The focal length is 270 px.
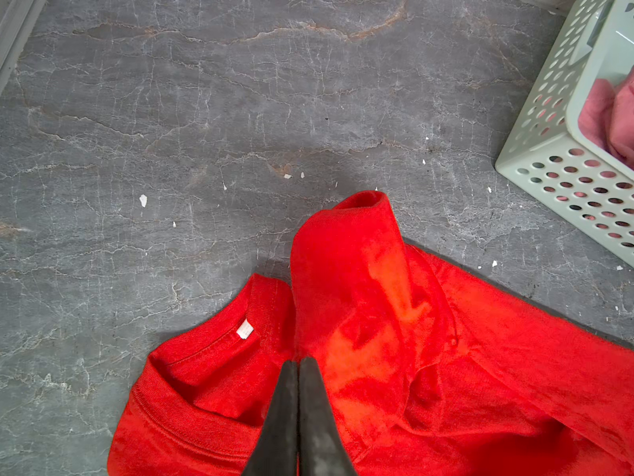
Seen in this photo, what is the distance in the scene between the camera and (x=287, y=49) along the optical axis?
0.263 m

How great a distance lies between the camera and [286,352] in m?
0.217

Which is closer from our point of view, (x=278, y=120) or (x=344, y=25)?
(x=278, y=120)

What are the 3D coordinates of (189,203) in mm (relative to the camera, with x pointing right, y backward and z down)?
(-115, -231, -30)

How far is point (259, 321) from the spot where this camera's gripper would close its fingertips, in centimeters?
12.6

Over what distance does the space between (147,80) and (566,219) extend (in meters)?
0.429

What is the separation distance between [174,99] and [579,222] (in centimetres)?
40.8

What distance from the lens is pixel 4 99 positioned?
0.216m

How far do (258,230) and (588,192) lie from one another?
0.938 ft

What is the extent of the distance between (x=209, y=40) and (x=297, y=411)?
30.6cm

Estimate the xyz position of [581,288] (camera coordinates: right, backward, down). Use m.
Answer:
(0.261, -0.284, 0.046)

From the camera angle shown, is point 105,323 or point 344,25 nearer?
point 105,323

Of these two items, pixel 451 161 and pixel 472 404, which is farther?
pixel 451 161

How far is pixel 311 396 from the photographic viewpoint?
2.94 inches

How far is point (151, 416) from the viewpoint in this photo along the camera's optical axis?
0.638 feet

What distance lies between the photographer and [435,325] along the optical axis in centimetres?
23.3

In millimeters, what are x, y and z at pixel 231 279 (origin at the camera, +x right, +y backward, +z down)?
(-76, -230, 34)

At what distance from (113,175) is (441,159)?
31.1 cm

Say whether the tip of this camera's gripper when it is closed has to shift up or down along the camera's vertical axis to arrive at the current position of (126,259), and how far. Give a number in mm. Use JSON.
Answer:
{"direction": "up", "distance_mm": 30}

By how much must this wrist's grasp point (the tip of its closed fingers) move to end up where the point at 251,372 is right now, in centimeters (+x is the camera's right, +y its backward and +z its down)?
(-4.7, -12.1, 5.4)

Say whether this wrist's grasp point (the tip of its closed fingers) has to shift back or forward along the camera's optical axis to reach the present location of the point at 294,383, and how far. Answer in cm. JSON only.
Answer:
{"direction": "back", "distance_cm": 1.7}

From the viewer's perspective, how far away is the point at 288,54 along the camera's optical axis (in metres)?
0.262

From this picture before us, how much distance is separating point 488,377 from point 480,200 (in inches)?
6.02

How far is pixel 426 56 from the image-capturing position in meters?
0.287

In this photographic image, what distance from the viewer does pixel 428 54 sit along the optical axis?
287 millimetres
